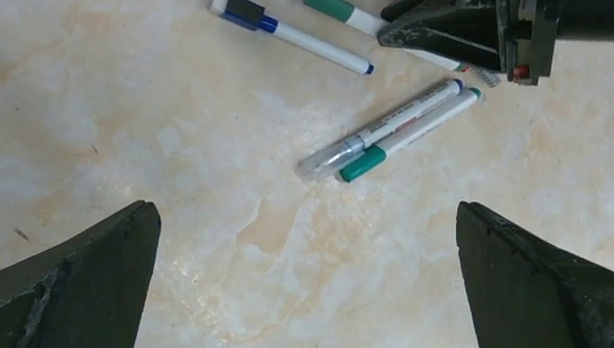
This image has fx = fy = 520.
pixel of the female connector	not in view
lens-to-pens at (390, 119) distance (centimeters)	34.5
